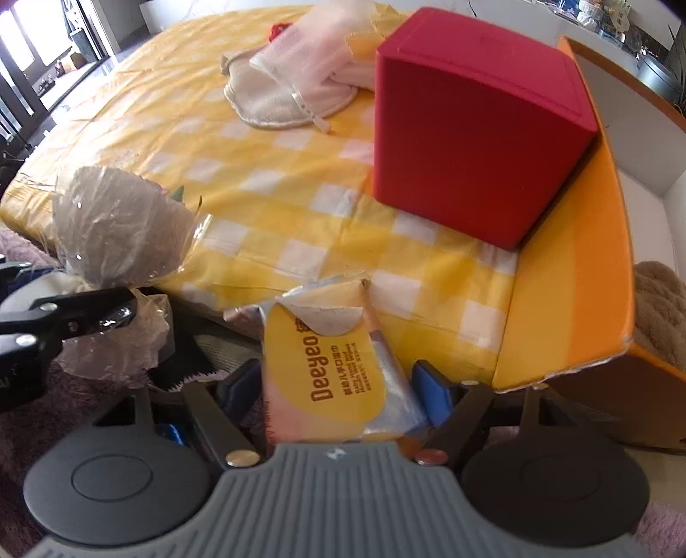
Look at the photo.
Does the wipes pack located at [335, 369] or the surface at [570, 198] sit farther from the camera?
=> The surface at [570, 198]
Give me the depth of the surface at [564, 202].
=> 13.7 cm
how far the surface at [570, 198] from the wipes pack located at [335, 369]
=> 14.4 cm
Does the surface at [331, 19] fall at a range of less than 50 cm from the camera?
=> Yes
